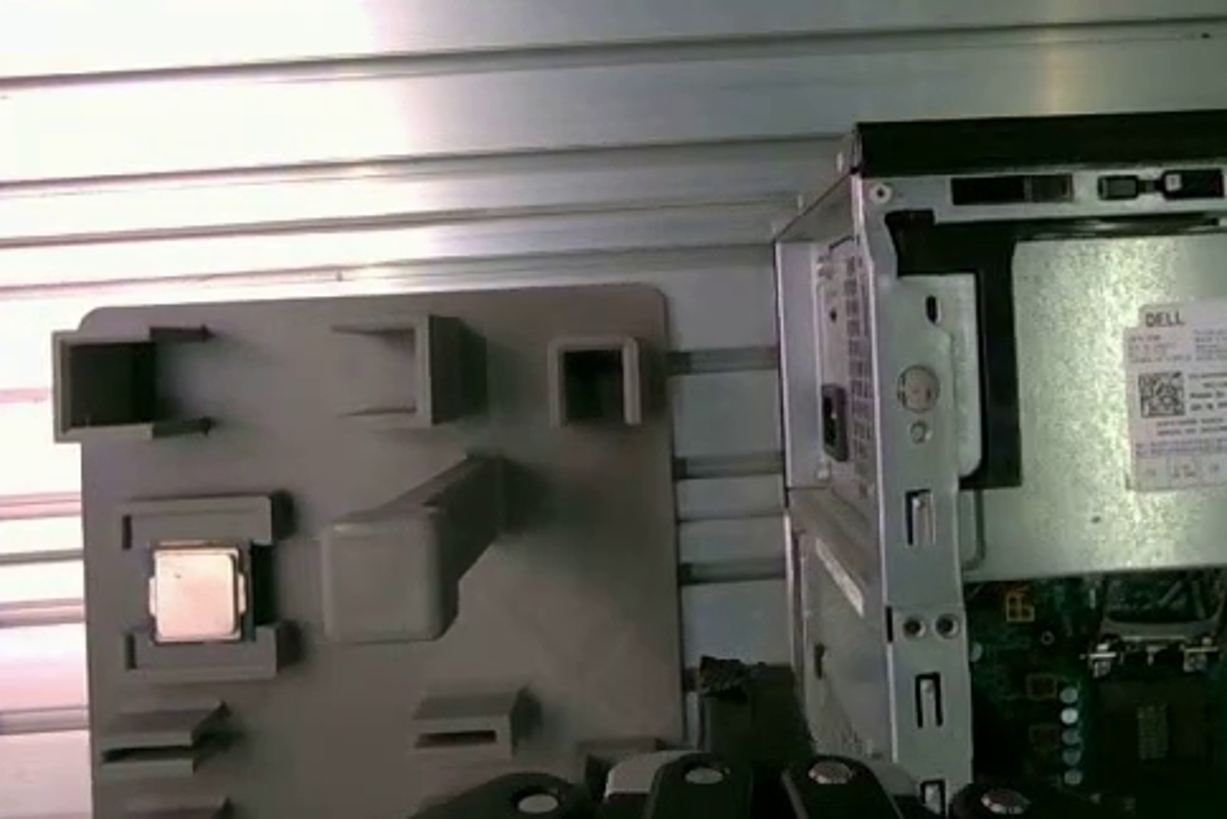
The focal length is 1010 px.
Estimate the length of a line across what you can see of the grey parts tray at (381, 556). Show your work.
True size ≈ 21.8 cm
Edges: (87, 595), (675, 566)
Size in the image = √((675 - 87)² + (595 - 566)²) = 589 px
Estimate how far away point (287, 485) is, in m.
0.37
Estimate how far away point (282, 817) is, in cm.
36.7
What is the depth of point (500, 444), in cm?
37.4
